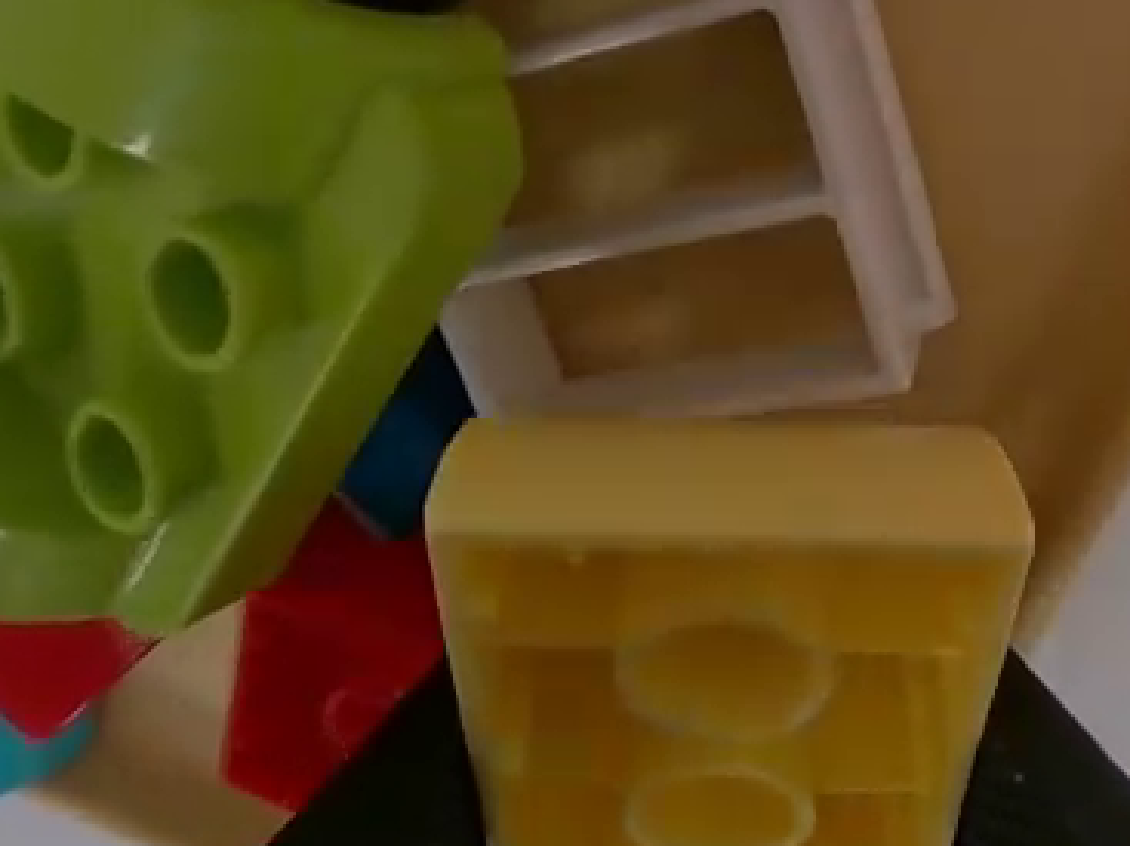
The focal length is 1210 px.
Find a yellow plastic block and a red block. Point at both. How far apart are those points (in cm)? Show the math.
Yellow plastic block: pixel (728, 632), depth ~ 7.1 cm
Red block: pixel (337, 644), depth ~ 11.2 cm
Offset across the image ~ 3.9 cm
Depth offset = 11.2 - 7.1 = 4.1 cm
Straight-line distance = sqrt(offset across the image**2 + depth offset**2) = sqrt(3.9**2 + 4.1**2) = 5.7 cm
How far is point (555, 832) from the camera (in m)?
0.081
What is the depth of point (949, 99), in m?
0.100
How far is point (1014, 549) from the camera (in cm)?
6.7
